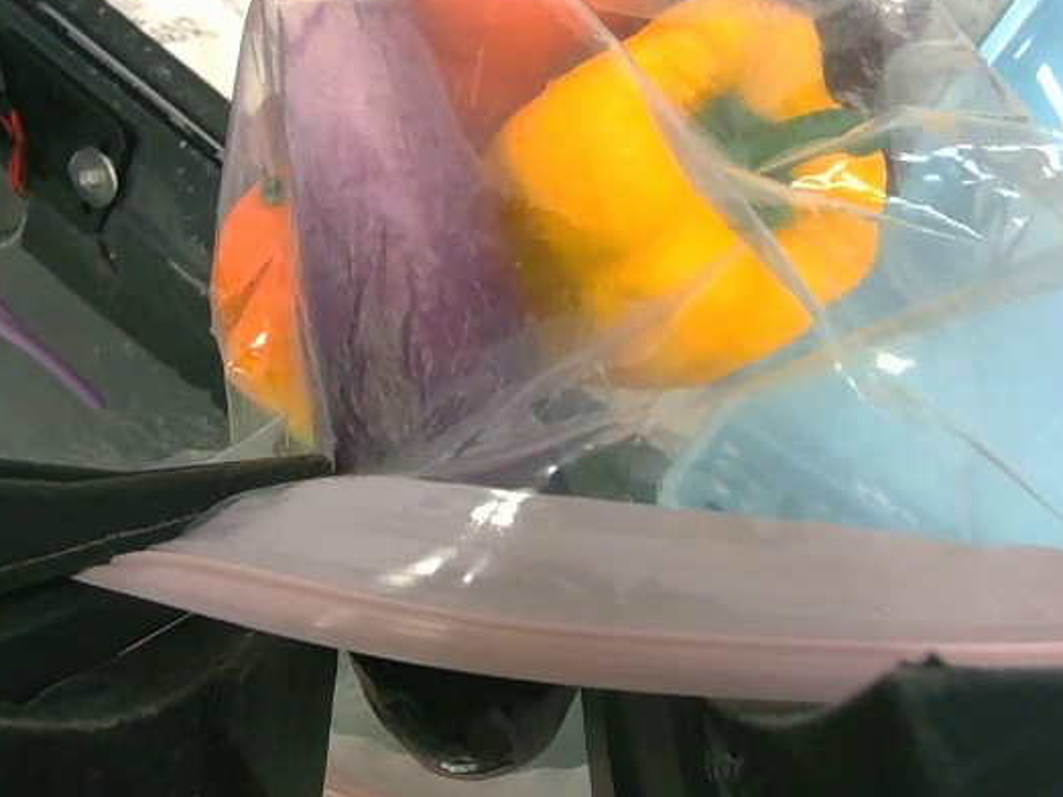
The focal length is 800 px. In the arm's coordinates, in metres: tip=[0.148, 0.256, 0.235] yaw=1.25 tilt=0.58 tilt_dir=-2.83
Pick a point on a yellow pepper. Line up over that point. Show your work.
Yellow pepper: pixel (596, 145)
Going straight down, the gripper lands at: (681, 281)
Error right in the picture ~ 0.008 m (as if seen from straight overhead; perspective puts the point's pixel left of the landing spot)
Error up in the picture ~ 0.066 m
Picture right, in the arm's axes = (cos(yaw), sin(yaw)) = (cos(1.25), sin(1.25)) = (0.315, 0.949)
Picture up, in the arm's axes = (-sin(yaw), cos(yaw)) = (-0.949, 0.315)
Move = error right * picture right + error up * picture up = 0.008 * (0.315, 0.949) + 0.066 * (-0.949, 0.315) = (-0.060, 0.028) m
Target = tip + move = (0.148, 0.256) + (-0.060, 0.028) = (0.088, 0.284) m
Distance to move = sqrt((-0.060)**2 + 0.028**2) = 0.066 m
Already lined up (within 0.02 m)? 0.066 >= 0.02, so no
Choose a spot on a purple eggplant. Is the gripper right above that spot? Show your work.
Purple eggplant: pixel (415, 332)
Going straight down, the gripper lands at: (681, 281)
Error right in the picture ~ -0.010 m
Error up in the picture ~ 0.038 m (as if seen from straight overhead; perspective puts the point's pixel below the landing spot)
Picture right, in the arm's axes = (cos(yaw), sin(yaw)) = (cos(1.25), sin(1.25)) = (0.315, 0.949)
Picture up, in the arm's axes = (-sin(yaw), cos(yaw)) = (-0.949, 0.315)
Move = error right * picture right + error up * picture up = -0.010 * (0.315, 0.949) + 0.038 * (-0.949, 0.315) = (-0.039, 0.002) m
Target = tip + move = (0.148, 0.256) + (-0.039, 0.002) = (0.109, 0.258) m
Distance to move = sqrt((-0.039)**2 + 0.002**2) = 0.039 m
Lined up (within 0.02 m)? 0.039 >= 0.02, so no
